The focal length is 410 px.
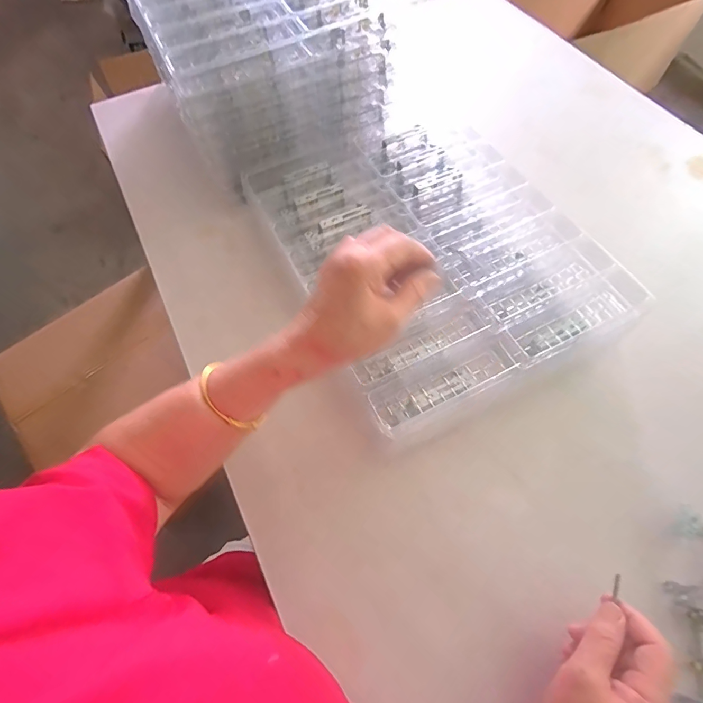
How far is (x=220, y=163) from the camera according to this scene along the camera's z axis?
0.600 metres

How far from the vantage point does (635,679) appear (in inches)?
12.34

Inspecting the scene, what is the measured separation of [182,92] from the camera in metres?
0.511

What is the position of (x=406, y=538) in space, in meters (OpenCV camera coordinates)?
(0.057, 0.194, 0.424)

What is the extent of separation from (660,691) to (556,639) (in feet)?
0.256

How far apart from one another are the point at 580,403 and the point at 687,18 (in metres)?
2.091

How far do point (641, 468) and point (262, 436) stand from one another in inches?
16.62

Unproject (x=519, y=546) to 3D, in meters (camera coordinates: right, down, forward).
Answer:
(0.171, 0.198, 0.417)

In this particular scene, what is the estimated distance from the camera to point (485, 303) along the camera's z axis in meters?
0.488

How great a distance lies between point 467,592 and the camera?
15.38 inches

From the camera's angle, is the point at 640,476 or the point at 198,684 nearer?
the point at 198,684

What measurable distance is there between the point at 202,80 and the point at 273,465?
469 mm

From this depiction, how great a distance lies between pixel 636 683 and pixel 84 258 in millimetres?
2145

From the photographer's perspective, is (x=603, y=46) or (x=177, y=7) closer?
(x=177, y=7)

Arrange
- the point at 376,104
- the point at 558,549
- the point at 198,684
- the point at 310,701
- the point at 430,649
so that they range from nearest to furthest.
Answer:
the point at 198,684, the point at 310,701, the point at 430,649, the point at 558,549, the point at 376,104

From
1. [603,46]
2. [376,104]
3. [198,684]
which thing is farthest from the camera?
[603,46]

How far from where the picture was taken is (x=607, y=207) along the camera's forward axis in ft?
2.077

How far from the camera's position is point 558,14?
1859mm

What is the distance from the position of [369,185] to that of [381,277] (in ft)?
1.028

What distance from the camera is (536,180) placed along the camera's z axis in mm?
672

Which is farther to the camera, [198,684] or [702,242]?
[702,242]

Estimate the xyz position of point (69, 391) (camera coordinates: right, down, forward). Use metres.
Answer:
(-0.575, 0.081, 0.837)

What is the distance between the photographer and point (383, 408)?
1.436 feet
